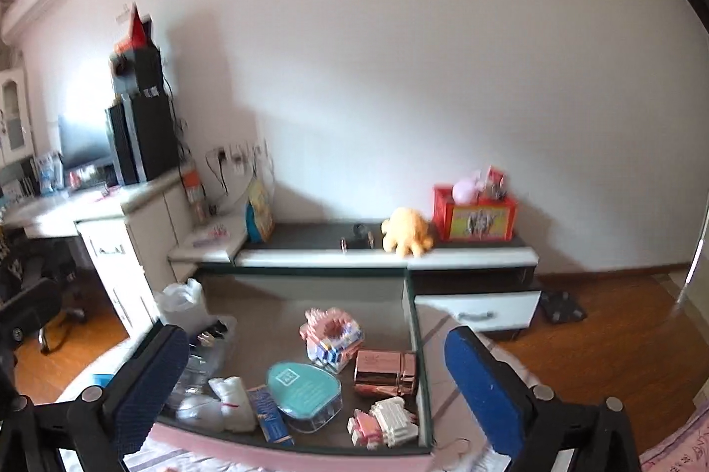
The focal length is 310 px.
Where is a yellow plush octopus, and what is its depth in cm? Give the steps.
Position in the image: (404, 230)
Endpoints: (382, 232), (428, 232)
Size in pixels = 428 - 382 = 46 px
Physical size ~ 17.4 cm
Distance from the camera = focal length * physical size / size in pixels = 310 * 17.4 / 46 = 117.3 cm
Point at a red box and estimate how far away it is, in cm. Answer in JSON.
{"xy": [484, 219], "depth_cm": 108.3}
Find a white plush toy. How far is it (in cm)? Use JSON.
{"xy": [235, 407], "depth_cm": 21.8}
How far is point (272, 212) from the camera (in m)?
1.432
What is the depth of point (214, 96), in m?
1.214
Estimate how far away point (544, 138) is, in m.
1.067
